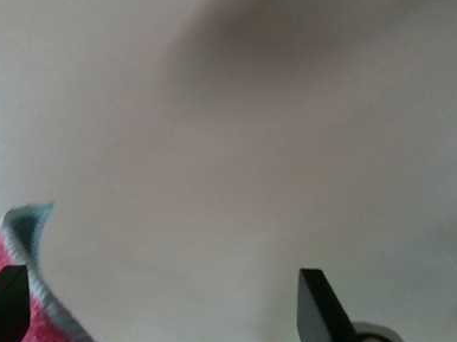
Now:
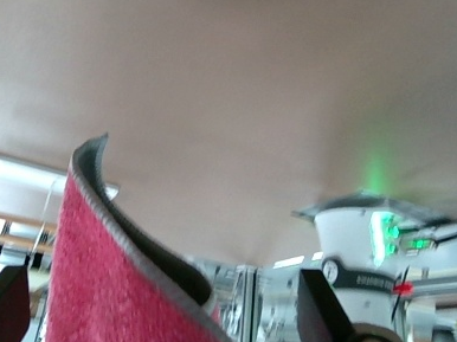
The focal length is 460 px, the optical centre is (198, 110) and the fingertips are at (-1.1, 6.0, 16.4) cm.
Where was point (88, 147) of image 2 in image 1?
[27, 212]
